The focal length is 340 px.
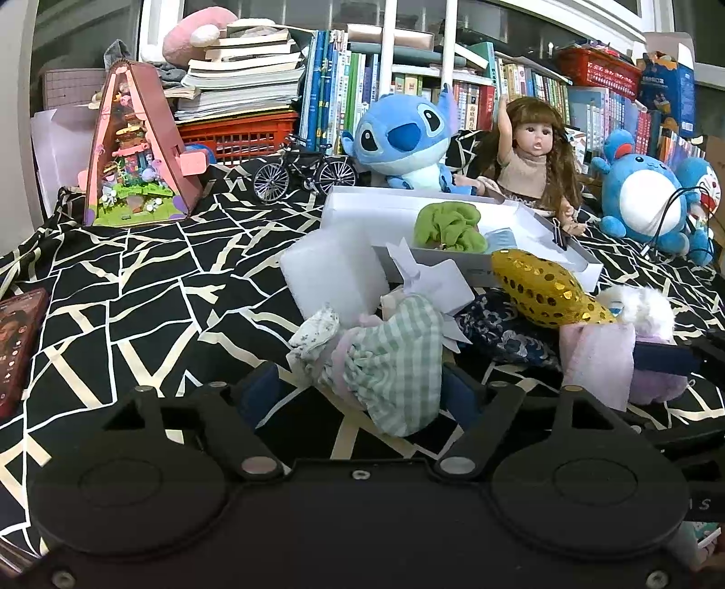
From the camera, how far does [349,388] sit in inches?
6.32

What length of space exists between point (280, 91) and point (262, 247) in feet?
0.972

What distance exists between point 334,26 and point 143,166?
618 mm

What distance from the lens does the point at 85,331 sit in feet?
0.657

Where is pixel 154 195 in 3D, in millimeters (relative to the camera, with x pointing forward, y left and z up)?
(409, 296, 130)

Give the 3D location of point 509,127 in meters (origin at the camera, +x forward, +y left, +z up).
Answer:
(0.482, -0.250, 0.266)

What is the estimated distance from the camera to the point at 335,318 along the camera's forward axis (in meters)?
0.173

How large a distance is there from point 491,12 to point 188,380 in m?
1.030

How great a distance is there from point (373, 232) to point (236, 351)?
241mm

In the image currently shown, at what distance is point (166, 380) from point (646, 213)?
2.415ft

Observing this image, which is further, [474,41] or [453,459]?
[474,41]

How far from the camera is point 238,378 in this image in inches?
7.21

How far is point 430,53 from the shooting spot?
499mm

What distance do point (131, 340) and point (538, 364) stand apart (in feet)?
0.932

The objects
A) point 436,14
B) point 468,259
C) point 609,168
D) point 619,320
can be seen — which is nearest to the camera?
point 619,320

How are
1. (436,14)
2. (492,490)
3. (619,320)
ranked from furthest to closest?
(436,14) > (619,320) > (492,490)

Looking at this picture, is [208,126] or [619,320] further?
[208,126]

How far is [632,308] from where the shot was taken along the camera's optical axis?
197mm

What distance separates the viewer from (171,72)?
483 millimetres

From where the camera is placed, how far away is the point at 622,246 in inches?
18.28

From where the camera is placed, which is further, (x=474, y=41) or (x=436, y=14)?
(x=436, y=14)

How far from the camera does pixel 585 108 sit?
554mm

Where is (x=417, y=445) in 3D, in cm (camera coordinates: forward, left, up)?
(15.7, -2.9, -8.1)
